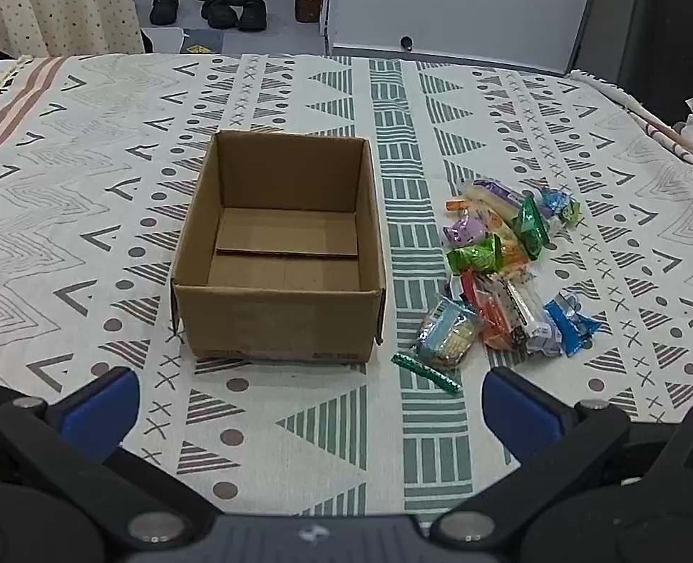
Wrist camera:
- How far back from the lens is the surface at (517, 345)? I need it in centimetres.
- Approximately 44.8 cm
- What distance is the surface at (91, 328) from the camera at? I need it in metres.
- Approximately 0.432 m
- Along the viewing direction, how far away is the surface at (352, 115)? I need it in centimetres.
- Approximately 71.8 cm
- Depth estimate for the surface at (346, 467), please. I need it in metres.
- Approximately 0.384 m
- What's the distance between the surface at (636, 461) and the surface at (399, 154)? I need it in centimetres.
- Approximately 60.7 cm
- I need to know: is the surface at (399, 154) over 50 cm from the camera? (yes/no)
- Yes
